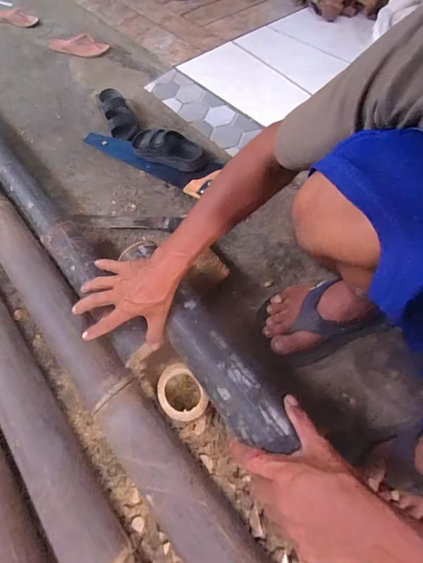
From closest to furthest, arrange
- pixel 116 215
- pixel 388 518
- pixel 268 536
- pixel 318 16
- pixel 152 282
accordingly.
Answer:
pixel 388 518 < pixel 152 282 < pixel 268 536 < pixel 116 215 < pixel 318 16

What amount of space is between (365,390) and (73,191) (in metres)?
0.70

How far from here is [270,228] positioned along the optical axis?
0.73 m

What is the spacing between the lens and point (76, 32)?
0.99 m

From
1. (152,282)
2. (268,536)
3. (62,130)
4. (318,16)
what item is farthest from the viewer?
(318,16)

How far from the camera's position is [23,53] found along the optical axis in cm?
89.3

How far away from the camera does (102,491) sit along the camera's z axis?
54.2cm

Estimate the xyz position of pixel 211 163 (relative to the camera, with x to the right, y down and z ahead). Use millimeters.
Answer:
(-3, -292, 749)

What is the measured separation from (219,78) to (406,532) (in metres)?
0.94

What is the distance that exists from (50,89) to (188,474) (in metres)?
1.05

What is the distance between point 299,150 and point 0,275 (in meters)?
0.62

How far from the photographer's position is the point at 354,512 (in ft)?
1.32

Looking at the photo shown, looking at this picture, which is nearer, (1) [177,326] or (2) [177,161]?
(1) [177,326]

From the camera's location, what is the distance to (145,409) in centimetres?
52.4

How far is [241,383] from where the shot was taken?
1.605 feet

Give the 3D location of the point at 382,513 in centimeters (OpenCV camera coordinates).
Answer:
(15.0, 20.1, 40.1)

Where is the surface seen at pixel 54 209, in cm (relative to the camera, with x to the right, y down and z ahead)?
(-33.6, -15.7, 63.3)

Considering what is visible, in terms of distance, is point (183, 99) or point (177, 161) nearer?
point (177, 161)

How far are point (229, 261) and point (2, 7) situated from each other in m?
1.51

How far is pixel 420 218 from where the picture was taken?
0.741ft

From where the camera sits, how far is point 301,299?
635 mm

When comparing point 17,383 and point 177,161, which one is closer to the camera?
point 17,383

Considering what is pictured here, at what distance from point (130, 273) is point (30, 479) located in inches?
11.58
